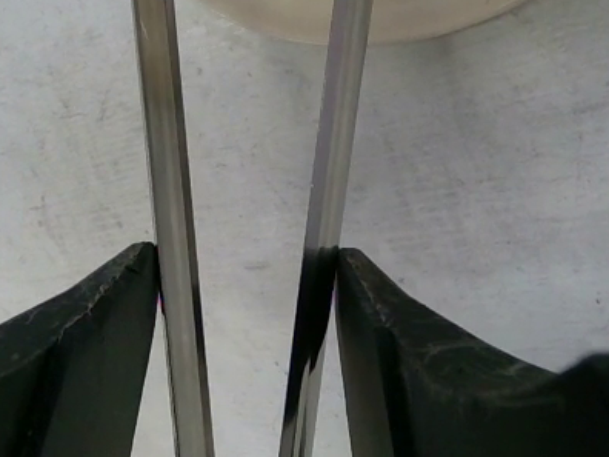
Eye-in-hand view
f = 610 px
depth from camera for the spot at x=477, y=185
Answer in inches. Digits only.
8.1
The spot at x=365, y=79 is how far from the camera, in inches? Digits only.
8.1
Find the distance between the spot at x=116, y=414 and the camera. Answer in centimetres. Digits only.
11.0
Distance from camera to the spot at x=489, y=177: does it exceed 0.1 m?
Yes
